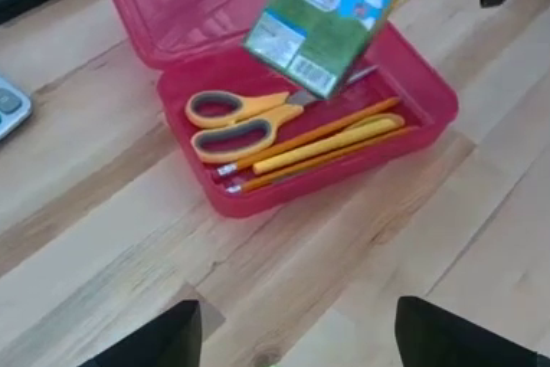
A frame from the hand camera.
The left-right offset of the orange pencil located at (241, 189) with respect to the end effector is 2.1 cm to the left.
Viewed through the wrist-mounted camera, the yellow-handled scissors are displaced vertically from the gripper's boresight by 1.8 cm up.
The side-to-side move that centers the gripper on the yellow-handled scissors is 0.9 cm to the left.
